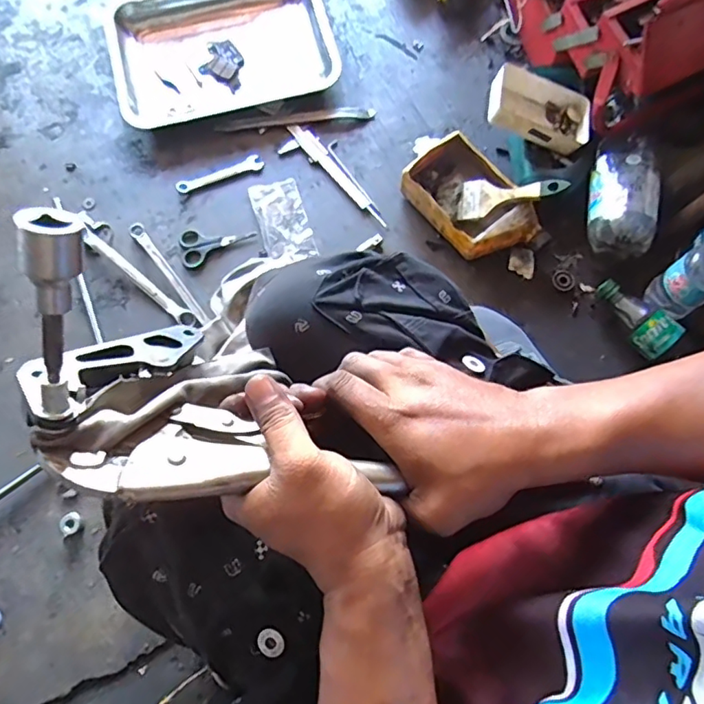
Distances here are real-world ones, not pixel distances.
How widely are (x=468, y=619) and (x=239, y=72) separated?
885 mm

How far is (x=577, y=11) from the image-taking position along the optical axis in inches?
29.34

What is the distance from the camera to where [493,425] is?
305 millimetres

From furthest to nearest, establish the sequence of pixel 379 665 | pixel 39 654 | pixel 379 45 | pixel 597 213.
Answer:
1. pixel 379 45
2. pixel 597 213
3. pixel 39 654
4. pixel 379 665

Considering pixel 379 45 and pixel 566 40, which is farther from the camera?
pixel 379 45

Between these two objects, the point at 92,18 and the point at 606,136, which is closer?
the point at 606,136

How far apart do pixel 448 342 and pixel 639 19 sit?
573 millimetres

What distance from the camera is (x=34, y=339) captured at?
0.78 metres

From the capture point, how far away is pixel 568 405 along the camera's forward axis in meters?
0.31

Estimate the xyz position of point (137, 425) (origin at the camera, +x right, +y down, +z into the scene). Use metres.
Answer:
(-0.112, 0.038, 0.282)

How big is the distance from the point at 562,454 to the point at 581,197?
0.62 meters

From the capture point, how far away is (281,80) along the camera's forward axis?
89.6 centimetres

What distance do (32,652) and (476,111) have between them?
0.98 m

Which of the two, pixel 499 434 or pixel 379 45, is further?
pixel 379 45

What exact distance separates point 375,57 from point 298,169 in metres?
0.24

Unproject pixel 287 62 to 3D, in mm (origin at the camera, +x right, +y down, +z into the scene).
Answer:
(-107, -479, 902)

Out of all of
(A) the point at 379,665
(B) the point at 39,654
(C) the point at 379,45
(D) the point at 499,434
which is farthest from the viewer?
(C) the point at 379,45

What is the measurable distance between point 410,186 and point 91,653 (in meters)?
0.74

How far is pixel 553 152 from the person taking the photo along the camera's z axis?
0.82 metres

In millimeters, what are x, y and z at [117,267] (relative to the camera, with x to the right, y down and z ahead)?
(-345, -124, 801)

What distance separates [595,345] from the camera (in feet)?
2.55

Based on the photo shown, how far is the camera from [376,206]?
2.743 feet

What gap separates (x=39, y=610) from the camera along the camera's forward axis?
682 millimetres
